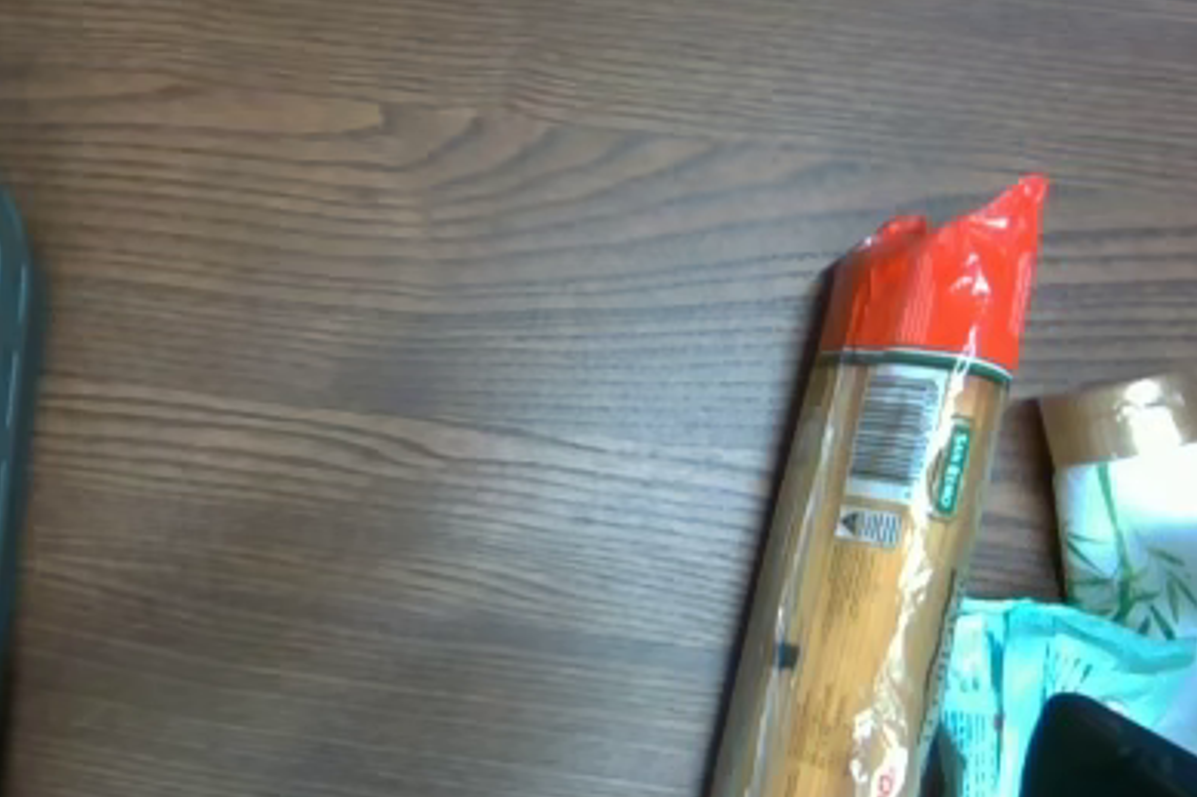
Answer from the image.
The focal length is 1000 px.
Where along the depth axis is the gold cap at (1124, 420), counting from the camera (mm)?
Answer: Approx. 339 mm.
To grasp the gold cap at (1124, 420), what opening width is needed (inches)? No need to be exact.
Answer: Approx. 1 in.
